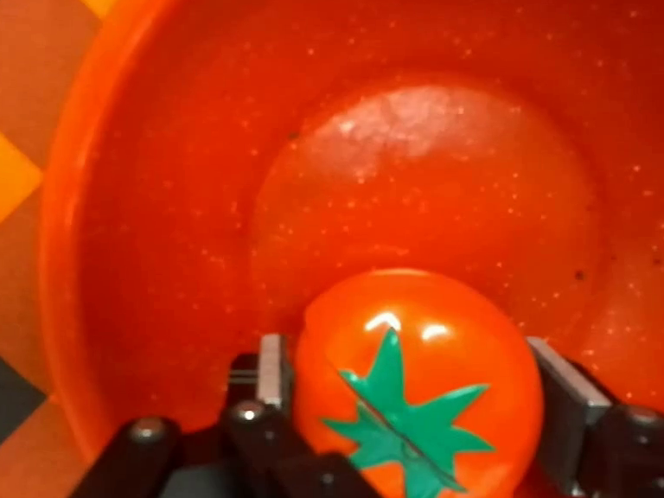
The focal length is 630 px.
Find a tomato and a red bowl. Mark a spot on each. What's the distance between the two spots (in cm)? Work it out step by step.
Tomato: pixel (416, 322), depth ~ 14.1 cm
Red bowl: pixel (175, 180), depth ~ 14.5 cm
Offset across the image ~ 6.3 cm
Depth offset = 14.5 - 14.1 = 0.4 cm
Total distance = sqrt(offset across the image**2 + depth offset**2) = sqrt(6.3**2 + 0.4**2) = 6.3 cm
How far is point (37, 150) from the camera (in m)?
0.166
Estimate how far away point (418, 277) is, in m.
0.151
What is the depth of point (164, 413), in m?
0.144
